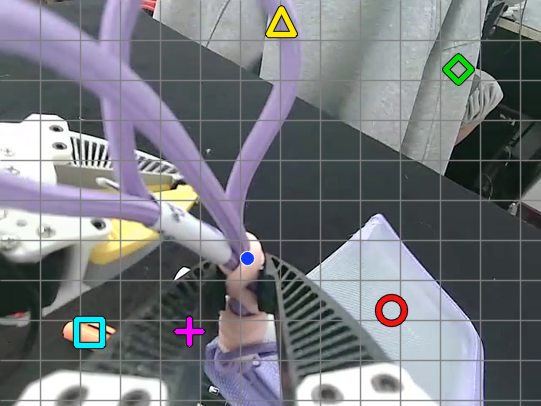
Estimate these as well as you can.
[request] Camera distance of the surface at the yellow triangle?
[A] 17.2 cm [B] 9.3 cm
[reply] [B]
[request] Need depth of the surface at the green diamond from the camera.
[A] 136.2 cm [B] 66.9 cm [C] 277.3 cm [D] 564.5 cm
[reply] [B]
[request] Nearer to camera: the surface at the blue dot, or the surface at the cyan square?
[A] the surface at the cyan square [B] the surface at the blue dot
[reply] [B]
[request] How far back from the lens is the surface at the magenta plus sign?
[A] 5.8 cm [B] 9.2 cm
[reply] [B]
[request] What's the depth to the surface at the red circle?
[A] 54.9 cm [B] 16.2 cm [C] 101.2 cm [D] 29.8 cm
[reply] [D]
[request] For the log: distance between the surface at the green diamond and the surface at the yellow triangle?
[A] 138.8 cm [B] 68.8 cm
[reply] [B]
